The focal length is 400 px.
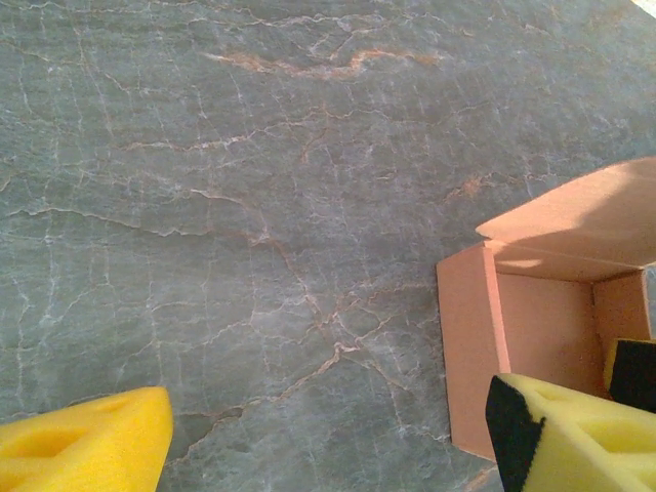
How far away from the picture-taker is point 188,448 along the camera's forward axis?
16.0 cm

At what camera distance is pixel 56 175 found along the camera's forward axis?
0.166m

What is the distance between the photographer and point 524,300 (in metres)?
0.263

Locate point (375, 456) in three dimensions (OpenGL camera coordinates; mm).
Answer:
(25, -101, -194)

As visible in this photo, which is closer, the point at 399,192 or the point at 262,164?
the point at 262,164

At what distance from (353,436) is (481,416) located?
6.4 centimetres

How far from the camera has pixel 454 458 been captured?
8.37 inches

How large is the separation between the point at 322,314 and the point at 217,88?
0.423 ft

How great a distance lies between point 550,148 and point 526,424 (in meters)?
0.322

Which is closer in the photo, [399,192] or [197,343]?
[197,343]

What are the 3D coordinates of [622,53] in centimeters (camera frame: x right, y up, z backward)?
(33.6, 21.7, -44.9)

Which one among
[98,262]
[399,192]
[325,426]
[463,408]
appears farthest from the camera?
[399,192]

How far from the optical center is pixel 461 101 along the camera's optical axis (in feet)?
0.976

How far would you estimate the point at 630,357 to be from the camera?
234 mm

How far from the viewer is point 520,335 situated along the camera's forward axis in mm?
256

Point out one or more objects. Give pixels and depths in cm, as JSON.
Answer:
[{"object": "salmon-orange thin card paper box", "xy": [475, 337], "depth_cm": 20.5}]

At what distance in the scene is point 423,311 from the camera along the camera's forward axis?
9.06 inches

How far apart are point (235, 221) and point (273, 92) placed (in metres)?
0.081
